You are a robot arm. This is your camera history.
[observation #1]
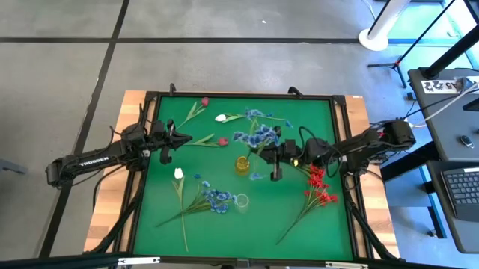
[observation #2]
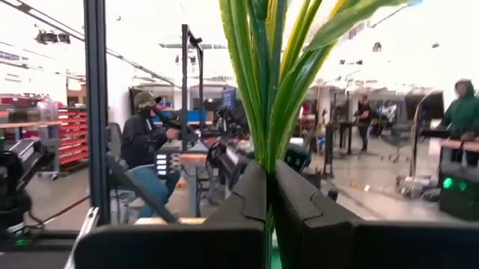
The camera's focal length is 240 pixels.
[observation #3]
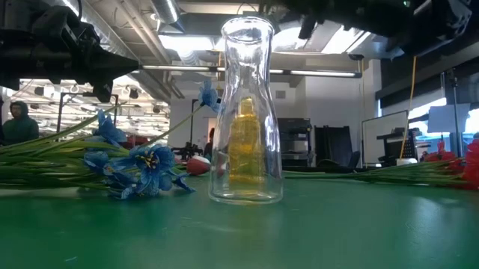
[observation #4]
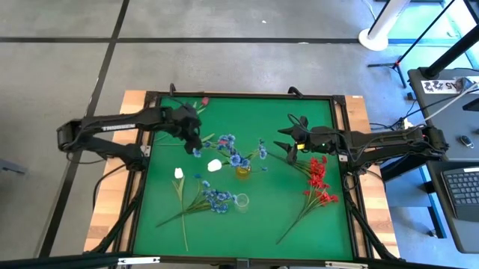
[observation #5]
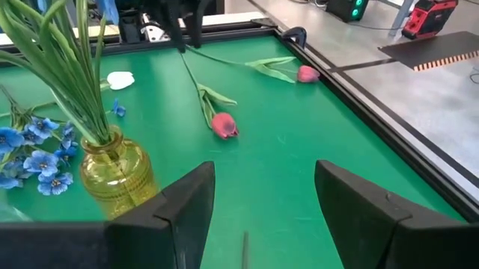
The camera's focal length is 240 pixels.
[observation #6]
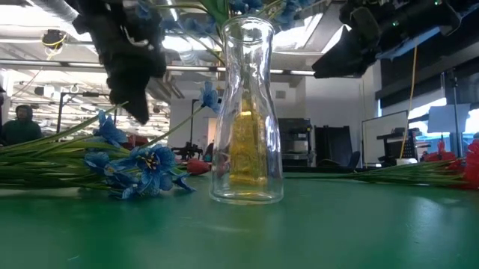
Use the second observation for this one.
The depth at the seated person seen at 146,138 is 2.16 metres.
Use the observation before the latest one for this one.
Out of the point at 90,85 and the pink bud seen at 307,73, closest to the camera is the point at 90,85.
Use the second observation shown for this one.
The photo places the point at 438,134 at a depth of 3.26 metres.
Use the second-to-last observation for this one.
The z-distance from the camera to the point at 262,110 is 0.44 metres.
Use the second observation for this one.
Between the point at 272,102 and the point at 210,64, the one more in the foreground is the point at 272,102.
